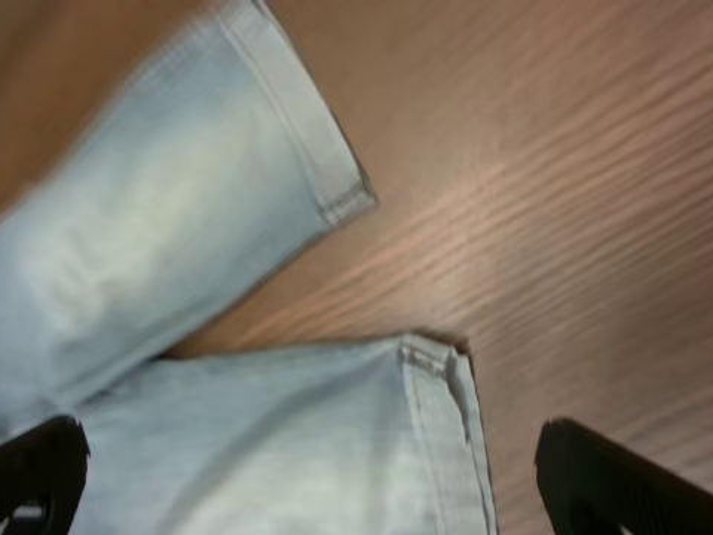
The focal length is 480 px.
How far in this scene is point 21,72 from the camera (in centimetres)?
45.2

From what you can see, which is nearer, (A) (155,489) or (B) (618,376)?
(B) (618,376)

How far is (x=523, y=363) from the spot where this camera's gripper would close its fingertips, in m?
0.23

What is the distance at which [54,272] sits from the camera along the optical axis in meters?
0.44

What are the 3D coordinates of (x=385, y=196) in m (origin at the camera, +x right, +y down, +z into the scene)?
(0.019, -0.048, 0.328)

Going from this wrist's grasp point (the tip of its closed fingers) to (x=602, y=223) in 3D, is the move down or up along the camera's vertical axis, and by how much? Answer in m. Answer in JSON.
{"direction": "up", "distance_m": 0.059}

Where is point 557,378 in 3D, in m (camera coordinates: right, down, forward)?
(0.117, 0.065, 0.295)

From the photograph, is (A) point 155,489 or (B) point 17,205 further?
(B) point 17,205

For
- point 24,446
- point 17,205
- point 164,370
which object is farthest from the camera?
point 17,205

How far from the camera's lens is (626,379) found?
284 millimetres

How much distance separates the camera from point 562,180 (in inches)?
11.51

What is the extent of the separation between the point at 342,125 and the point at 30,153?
33.4 cm

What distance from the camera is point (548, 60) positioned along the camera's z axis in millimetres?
293

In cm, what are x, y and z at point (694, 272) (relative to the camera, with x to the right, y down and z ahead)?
(17.8, 0.3, 27.2)

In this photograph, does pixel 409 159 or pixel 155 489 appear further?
pixel 155 489

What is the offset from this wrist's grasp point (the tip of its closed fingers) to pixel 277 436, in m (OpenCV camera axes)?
(-0.051, 0.092, 0.264)

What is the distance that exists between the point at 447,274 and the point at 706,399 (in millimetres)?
149

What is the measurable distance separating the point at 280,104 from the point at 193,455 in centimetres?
28.8

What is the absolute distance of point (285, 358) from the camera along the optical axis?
0.35 m

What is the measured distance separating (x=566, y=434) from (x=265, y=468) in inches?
12.54

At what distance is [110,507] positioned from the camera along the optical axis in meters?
0.42

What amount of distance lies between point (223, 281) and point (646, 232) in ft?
0.93

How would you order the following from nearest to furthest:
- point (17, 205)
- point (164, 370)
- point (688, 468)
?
point (688, 468), point (164, 370), point (17, 205)

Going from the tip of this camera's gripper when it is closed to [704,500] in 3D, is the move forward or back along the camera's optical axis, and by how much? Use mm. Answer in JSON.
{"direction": "back", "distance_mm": 28}

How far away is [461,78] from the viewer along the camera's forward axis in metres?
0.31

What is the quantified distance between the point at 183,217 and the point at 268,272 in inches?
3.61

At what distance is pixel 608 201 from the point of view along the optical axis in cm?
28.4
